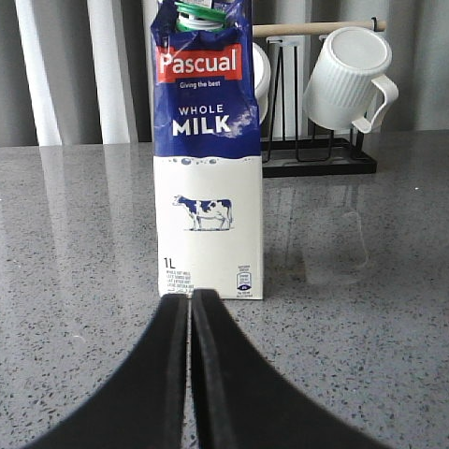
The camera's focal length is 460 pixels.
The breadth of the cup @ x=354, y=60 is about 0.097 m.
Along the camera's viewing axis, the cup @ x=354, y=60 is 0.512 m out.
